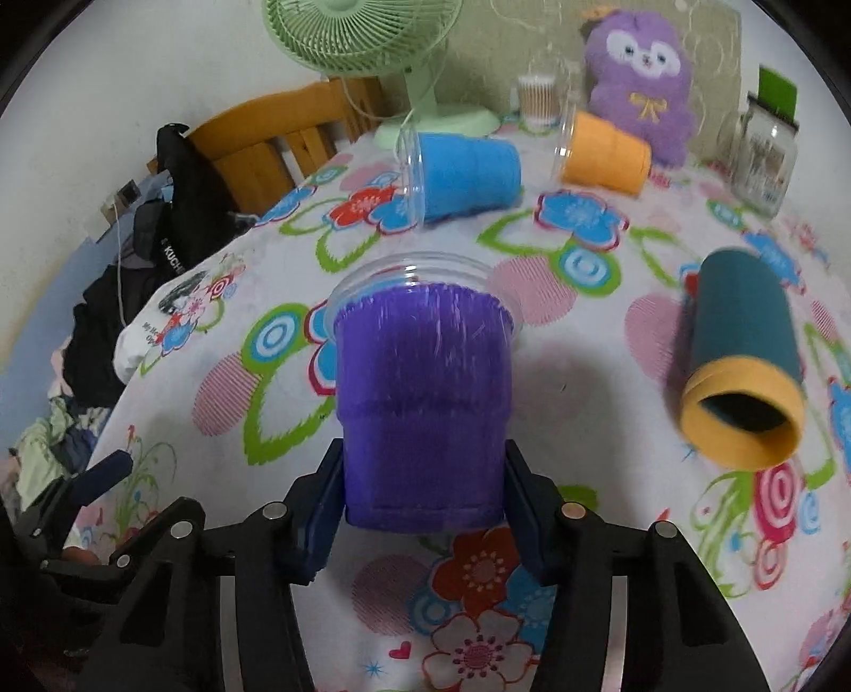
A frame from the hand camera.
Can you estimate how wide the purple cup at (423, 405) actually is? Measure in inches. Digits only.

2.1

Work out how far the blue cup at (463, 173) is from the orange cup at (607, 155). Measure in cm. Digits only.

12.6

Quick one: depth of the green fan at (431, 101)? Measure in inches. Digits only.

12.9

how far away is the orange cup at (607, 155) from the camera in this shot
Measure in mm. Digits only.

190

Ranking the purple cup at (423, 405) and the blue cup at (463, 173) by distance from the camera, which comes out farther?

blue cup

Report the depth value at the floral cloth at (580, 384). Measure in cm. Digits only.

14.2

